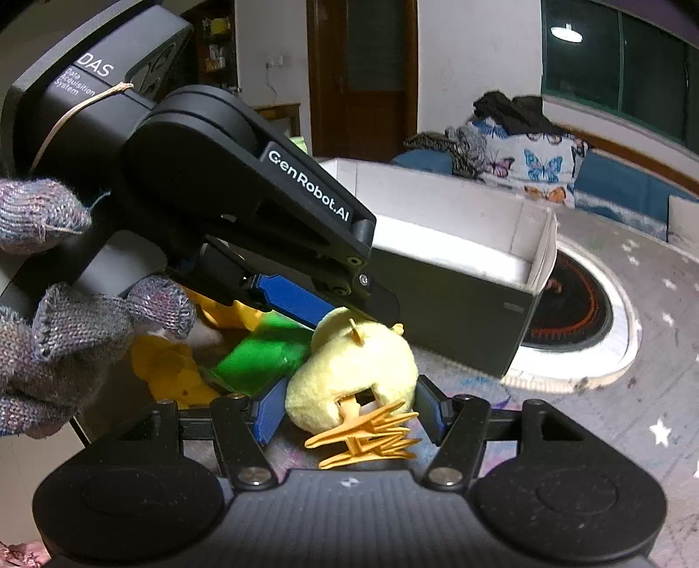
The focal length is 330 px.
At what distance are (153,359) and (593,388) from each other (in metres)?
0.301

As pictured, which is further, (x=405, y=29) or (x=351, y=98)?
(x=351, y=98)

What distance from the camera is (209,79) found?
8.308 ft

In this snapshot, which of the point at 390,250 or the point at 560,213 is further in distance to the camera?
the point at 560,213

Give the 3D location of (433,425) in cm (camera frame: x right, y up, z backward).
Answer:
(2.8, -4.2, -10.2)

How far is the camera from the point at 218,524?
0.134 ft

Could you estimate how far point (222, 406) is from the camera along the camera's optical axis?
87 millimetres

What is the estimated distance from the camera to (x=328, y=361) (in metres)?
0.127

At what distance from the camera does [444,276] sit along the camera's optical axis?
0.185 meters

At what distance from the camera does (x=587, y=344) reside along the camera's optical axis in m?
0.223

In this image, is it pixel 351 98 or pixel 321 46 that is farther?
pixel 351 98

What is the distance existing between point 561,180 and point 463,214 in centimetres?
139.0

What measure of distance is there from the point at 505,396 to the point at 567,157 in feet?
5.321

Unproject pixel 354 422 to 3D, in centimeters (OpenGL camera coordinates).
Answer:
(0.2, -4.6, -12.0)

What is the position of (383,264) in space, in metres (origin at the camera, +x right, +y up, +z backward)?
(0.022, 0.024, -0.206)

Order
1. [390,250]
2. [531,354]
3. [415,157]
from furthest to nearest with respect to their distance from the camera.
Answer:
[415,157] > [531,354] > [390,250]

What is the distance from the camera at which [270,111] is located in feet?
6.553

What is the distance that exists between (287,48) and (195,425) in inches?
109.91

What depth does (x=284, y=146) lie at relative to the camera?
86 millimetres

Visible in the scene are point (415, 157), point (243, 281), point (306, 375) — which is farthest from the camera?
point (415, 157)

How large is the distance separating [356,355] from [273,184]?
73 mm

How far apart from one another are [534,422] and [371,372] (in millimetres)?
67

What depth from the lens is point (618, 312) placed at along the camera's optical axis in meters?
0.256
